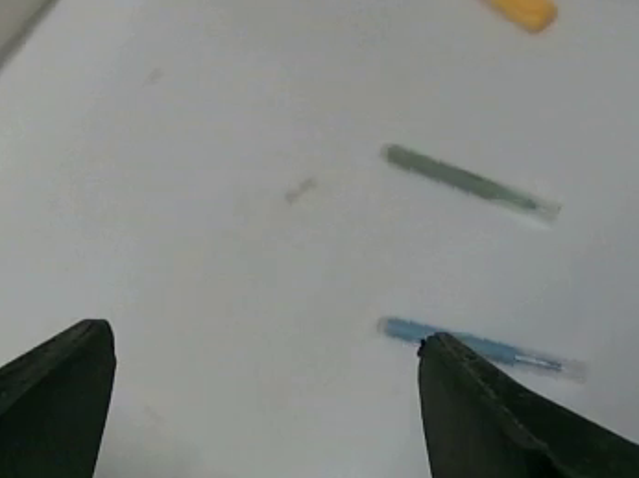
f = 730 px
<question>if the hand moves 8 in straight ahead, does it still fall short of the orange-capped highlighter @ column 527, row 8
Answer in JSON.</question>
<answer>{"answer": true}</answer>
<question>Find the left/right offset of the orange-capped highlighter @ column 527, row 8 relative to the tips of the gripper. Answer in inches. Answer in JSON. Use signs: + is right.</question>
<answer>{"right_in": 6.3}</answer>
